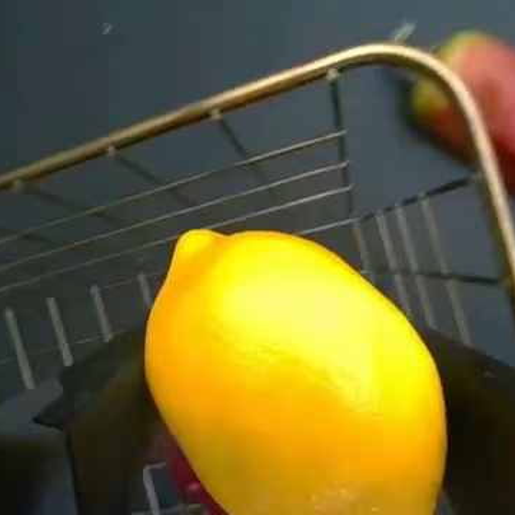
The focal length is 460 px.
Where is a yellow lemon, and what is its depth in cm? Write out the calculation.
Location: (295, 381)
Edges: (146, 372), (437, 372)
Span in pixels = 437 - 146 = 291 px
Real span ≈ 5.1 cm
Depth = focal length · real span / span in pixels = 460 · 5.1 / 291 = 8.1 cm
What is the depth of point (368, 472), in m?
0.073
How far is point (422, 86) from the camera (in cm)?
18.9
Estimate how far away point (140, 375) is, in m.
0.082
